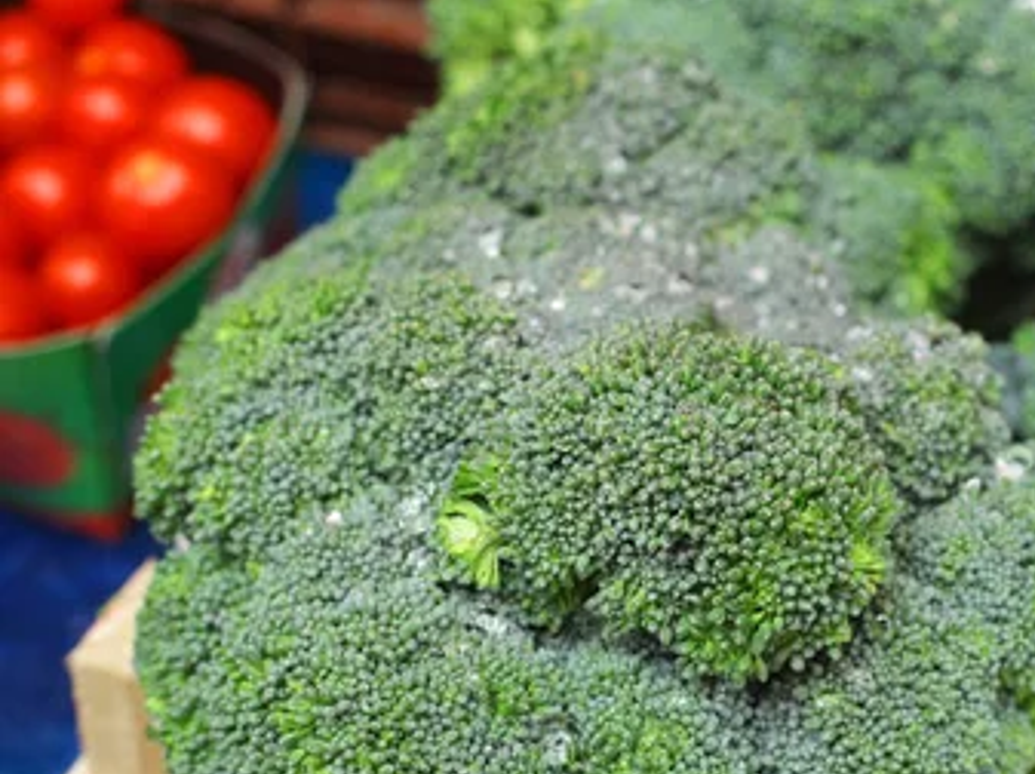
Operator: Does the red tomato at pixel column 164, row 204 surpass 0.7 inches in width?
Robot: yep
